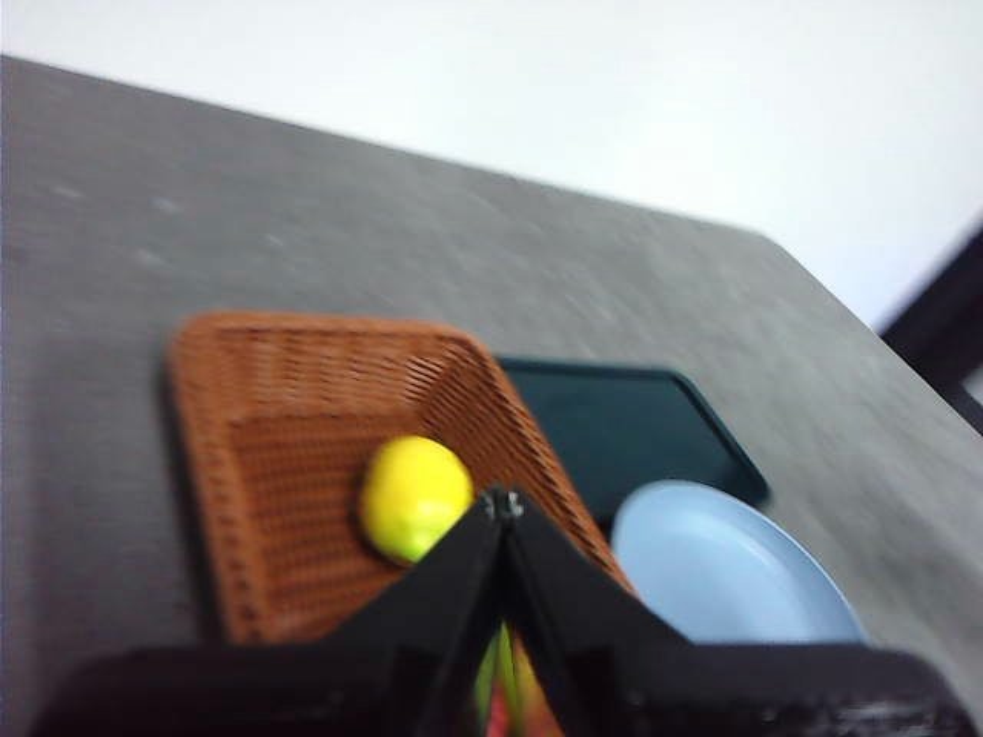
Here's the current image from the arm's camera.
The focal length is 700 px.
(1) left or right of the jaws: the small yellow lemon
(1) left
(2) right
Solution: 1
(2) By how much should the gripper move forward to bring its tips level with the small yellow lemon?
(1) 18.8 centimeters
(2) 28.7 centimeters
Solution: 1
